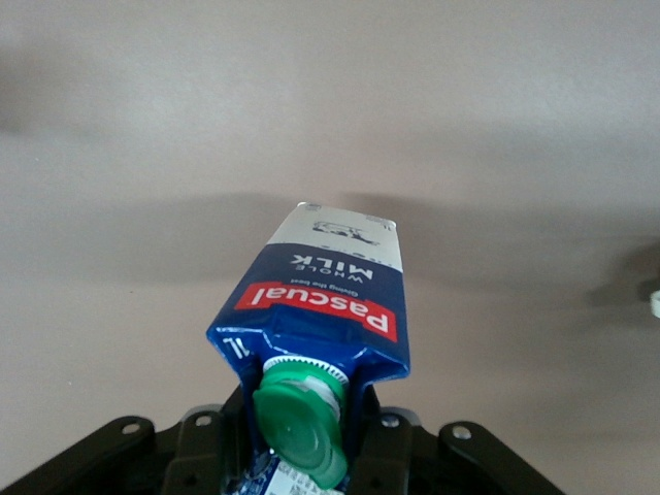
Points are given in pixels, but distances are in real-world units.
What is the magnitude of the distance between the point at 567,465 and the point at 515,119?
43.0 centimetres

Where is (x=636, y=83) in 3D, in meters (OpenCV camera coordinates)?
(0.274, -0.153, 0.358)

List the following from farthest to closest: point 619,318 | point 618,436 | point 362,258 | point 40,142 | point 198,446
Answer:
point 618,436
point 619,318
point 40,142
point 362,258
point 198,446

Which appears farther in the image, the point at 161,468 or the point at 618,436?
the point at 618,436

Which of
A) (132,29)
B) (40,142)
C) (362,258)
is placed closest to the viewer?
(362,258)

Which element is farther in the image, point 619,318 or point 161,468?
point 619,318

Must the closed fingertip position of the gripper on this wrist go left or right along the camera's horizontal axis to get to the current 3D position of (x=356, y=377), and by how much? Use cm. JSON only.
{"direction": "right", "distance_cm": 1.8}

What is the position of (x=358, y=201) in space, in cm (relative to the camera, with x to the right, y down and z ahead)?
(2.5, -5.0, 40.1)

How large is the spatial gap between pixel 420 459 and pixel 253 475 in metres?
0.056

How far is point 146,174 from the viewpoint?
40.0 centimetres

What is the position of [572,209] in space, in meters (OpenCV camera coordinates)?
(0.239, -0.042, 0.396)

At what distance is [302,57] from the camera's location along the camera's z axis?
361 millimetres

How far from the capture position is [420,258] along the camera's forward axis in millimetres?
418

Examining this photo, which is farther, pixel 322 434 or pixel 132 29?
pixel 132 29

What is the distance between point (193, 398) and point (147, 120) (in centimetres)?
32.2

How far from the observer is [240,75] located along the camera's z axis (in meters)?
0.368

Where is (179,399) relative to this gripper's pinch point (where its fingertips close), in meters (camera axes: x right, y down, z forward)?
(-0.177, 0.118, 0.321)

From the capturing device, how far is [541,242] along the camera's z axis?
1.338ft

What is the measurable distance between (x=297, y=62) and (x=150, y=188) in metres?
0.192

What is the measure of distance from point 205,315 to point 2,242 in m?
0.230

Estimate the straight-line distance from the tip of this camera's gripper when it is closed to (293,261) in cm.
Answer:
5.9

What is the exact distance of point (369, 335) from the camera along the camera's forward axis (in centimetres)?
12.8

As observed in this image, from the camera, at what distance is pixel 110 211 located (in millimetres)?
413

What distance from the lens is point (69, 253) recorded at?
1.410 feet

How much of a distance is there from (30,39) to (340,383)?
437 mm

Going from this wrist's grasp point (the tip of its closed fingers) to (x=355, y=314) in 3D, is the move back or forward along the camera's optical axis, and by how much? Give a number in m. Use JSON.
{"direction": "back", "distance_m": 0.027}

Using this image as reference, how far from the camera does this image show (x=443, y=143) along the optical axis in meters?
0.381
